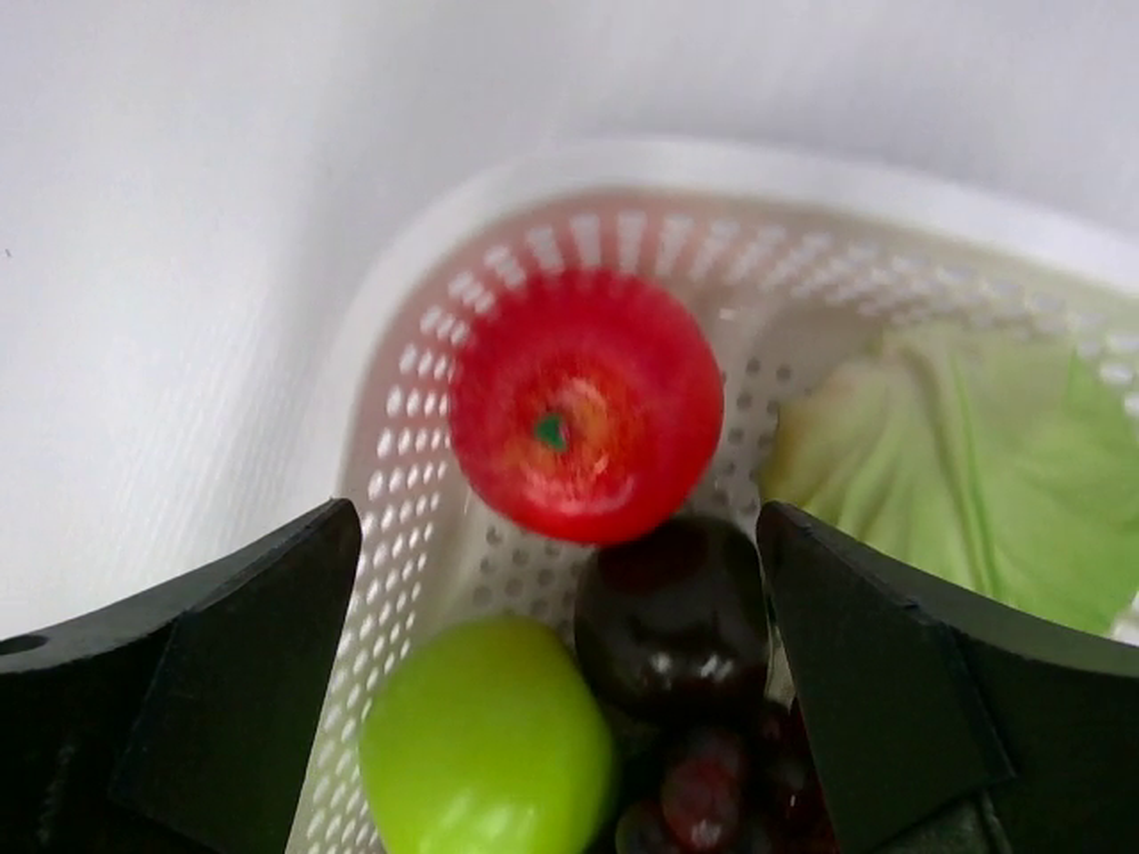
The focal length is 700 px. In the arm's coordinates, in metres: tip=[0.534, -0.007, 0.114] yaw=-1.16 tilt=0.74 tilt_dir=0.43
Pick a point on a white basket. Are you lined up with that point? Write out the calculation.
White basket: pixel (796, 253)
Going straight down, the gripper lands at: (565, 499)
Offset right in the image ~ 0.059 m
Offset up in the image ~ 0.063 m
Image right, in the arm's axes = (cos(yaw), sin(yaw)) = (cos(-1.16), sin(-1.16)) = (0.399, -0.917)
Image up, in the arm's axes = (-sin(yaw), cos(yaw)) = (0.917, 0.399)
Move = offset right * image right + offset up * image up = 0.059 * (0.399, -0.917) + 0.063 * (0.917, 0.399) = (0.081, -0.029) m
Goal = tip + move = (0.534, -0.007) + (0.081, -0.029) = (0.615, -0.036) m
Distance to move = sqrt(0.081**2 + (-0.029)**2) = 0.086 m
Lined up (within 0.02 m)? 0.086 >= 0.02, so no
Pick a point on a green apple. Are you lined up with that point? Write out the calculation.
Green apple: pixel (488, 755)
Going straight down, the gripper lands at: (565, 499)
Offset right in the image ~ -0.020 m
Offset up in the image ~ -0.071 m
Image right, in the arm's axes = (cos(yaw), sin(yaw)) = (cos(-1.16), sin(-1.16)) = (0.399, -0.917)
Image up, in the arm's axes = (-sin(yaw), cos(yaw)) = (0.917, 0.399)
Move = offset right * image right + offset up * image up = -0.020 * (0.399, -0.917) + (-0.071) * (0.917, 0.399) = (-0.073, -0.010) m
Goal = tip + move = (0.534, -0.007) + (-0.073, -0.010) = (0.461, -0.017) m
Distance to move = sqrt((-0.073)**2 + (-0.010)**2) = 0.074 m
Lined up (within 0.02 m)? 0.074 >= 0.02, so no
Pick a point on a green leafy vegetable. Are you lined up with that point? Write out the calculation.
Green leafy vegetable: pixel (974, 454)
Going straight down, the gripper lands at: (565, 499)
Offset right in the image ~ 0.095 m
Offset up in the image ~ 0.014 m
Image right, in the arm's axes = (cos(yaw), sin(yaw)) = (cos(-1.16), sin(-1.16)) = (0.399, -0.917)
Image up, in the arm's axes = (-sin(yaw), cos(yaw)) = (0.917, 0.399)
Move = offset right * image right + offset up * image up = 0.095 * (0.399, -0.917) + 0.014 * (0.917, 0.399) = (0.051, -0.082) m
Goal = tip + move = (0.534, -0.007) + (0.051, -0.082) = (0.585, -0.089) m
Distance to move = sqrt(0.051**2 + (-0.082)**2) = 0.097 m
Lined up (within 0.02 m)? 0.097 >= 0.02, so no
